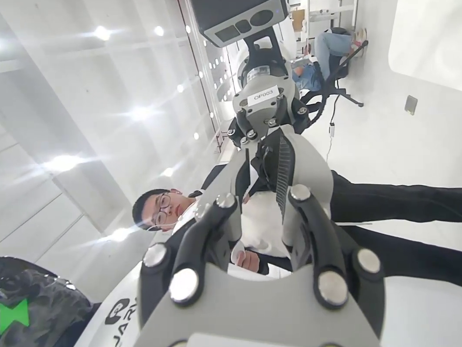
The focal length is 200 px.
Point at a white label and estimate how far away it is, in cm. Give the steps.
Position in the image: (271, 93)
Edge pixels: (248, 102), (278, 91)
Size in pixels = √((278 − 248)² + (102 − 91)²) = 32 px
Physical size ≈ 3.4 cm
Depth = focal length × physical size / size in pixels = 200 × 3.4 / 32 = 21.2 cm
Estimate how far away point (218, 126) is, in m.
7.954
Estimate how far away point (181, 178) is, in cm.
628.4
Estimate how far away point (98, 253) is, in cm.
437.5
